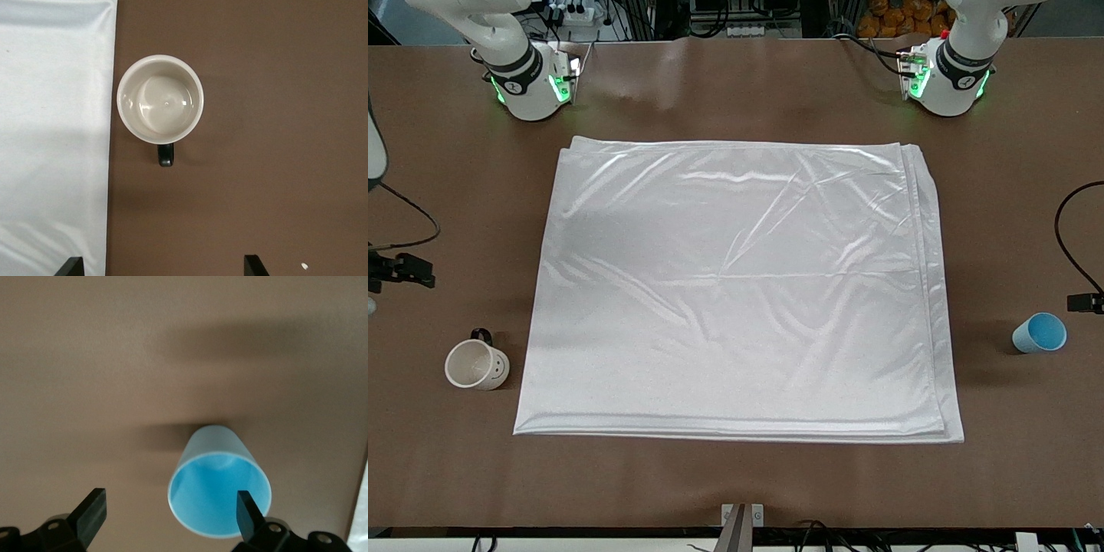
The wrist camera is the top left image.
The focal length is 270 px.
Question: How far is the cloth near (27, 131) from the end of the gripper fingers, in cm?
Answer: 30.0 centimeters

